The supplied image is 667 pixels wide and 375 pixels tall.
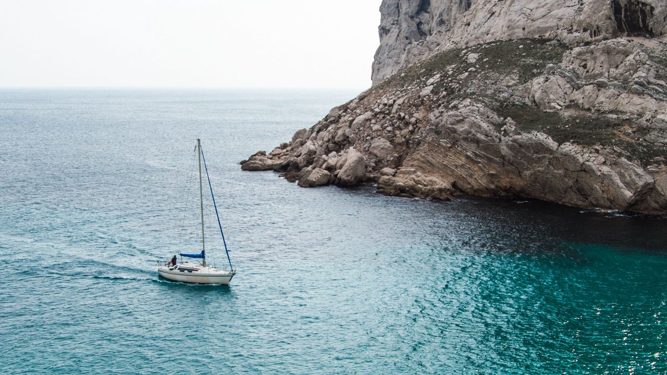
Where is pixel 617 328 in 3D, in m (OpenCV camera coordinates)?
(23.33, 11.59, 45.31)

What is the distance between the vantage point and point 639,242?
63.6m

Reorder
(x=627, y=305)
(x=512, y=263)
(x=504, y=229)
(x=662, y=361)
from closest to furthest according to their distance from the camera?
(x=662, y=361), (x=627, y=305), (x=512, y=263), (x=504, y=229)

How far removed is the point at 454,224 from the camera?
72.0 meters

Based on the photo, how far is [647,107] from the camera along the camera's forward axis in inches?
2968

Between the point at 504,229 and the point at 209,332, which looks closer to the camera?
the point at 209,332

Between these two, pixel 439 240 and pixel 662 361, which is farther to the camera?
pixel 439 240

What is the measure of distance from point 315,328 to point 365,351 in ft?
17.6

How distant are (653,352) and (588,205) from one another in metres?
38.3

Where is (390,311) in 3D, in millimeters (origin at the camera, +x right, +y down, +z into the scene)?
(5077, 11059, 49031)

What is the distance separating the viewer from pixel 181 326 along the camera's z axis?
46.7 m

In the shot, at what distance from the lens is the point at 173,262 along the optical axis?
186ft

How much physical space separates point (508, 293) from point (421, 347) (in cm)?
1325

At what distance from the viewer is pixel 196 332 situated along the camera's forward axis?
4594 centimetres

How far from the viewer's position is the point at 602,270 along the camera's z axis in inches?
2243

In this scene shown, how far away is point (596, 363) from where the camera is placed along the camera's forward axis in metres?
40.6

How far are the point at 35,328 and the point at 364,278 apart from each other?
29.8 metres

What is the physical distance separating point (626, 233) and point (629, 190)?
295 inches

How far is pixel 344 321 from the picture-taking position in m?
47.5

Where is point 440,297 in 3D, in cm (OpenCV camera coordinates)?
(1003, 1028, 5162)

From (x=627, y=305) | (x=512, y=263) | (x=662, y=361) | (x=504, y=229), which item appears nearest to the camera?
(x=662, y=361)

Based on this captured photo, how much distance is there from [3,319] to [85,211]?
3256 centimetres

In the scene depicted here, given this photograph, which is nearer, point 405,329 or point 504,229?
point 405,329
